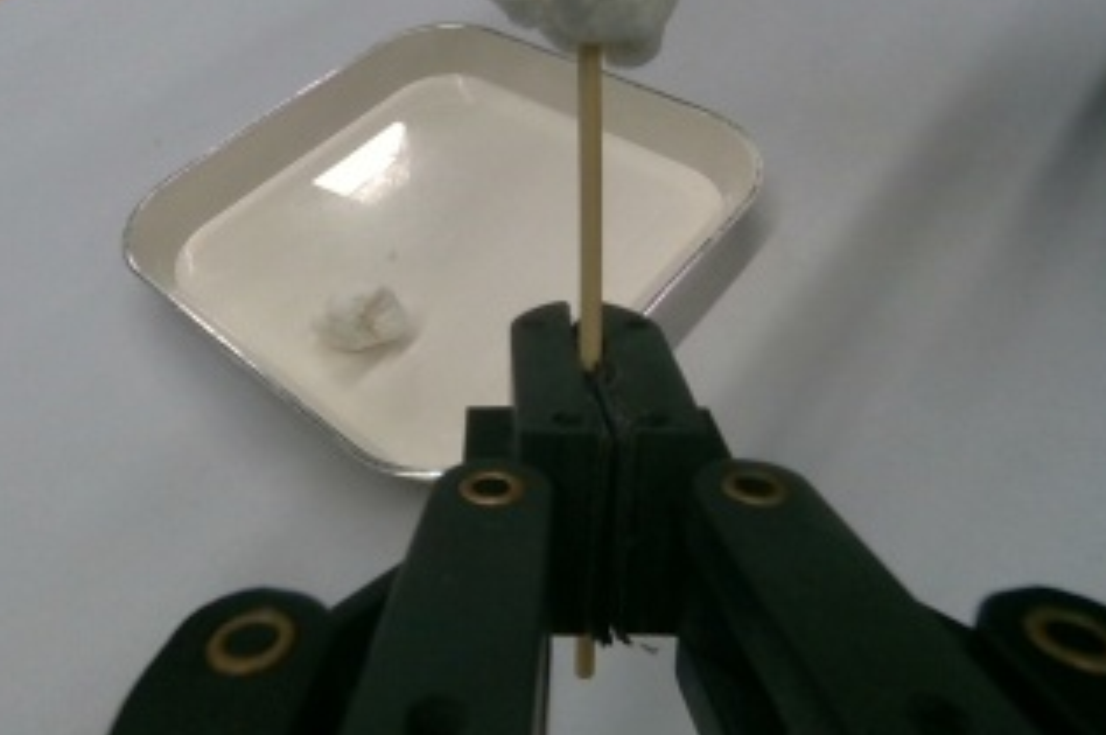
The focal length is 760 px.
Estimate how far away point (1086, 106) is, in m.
0.248
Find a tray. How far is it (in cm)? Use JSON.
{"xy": [400, 183], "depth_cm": 25.2}
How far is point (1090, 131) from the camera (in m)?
0.240
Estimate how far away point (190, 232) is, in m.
0.242
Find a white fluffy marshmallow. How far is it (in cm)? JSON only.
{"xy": [362, 320], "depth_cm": 20.3}
